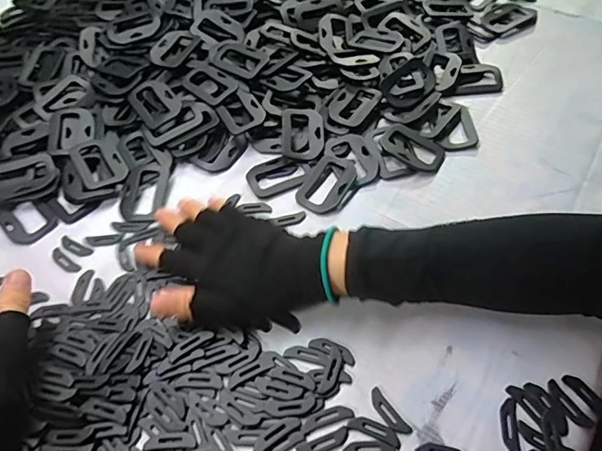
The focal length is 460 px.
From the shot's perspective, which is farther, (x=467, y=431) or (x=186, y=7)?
(x=186, y=7)

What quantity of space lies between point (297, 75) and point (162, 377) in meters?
0.330

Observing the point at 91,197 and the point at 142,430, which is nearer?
the point at 142,430

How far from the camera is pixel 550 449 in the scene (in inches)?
11.22

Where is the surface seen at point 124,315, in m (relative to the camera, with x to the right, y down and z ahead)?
(-0.140, 0.071, 0.368)

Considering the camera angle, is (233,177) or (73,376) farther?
(233,177)

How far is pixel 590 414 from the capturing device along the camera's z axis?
11.64 inches

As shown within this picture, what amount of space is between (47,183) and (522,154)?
0.462 m

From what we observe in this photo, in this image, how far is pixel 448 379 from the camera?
319 mm

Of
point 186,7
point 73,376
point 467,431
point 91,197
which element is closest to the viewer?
point 467,431

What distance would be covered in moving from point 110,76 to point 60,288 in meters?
0.248

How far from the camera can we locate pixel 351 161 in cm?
44.2

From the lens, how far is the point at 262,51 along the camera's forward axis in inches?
20.11

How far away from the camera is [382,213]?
408mm

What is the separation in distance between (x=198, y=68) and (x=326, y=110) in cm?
15.5

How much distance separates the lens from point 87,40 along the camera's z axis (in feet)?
1.799

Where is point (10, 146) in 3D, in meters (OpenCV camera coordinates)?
(-0.302, -0.083, 0.487)

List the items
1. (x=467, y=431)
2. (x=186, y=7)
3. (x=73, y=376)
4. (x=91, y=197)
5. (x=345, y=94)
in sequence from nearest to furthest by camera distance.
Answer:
(x=467, y=431)
(x=73, y=376)
(x=91, y=197)
(x=345, y=94)
(x=186, y=7)

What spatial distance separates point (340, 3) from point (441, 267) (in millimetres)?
400

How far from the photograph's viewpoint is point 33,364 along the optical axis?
34.6 centimetres

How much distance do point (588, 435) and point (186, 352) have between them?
0.278 m

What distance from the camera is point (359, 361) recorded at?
1.085 feet

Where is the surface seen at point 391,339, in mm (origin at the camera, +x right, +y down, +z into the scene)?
(68, 85, 338)
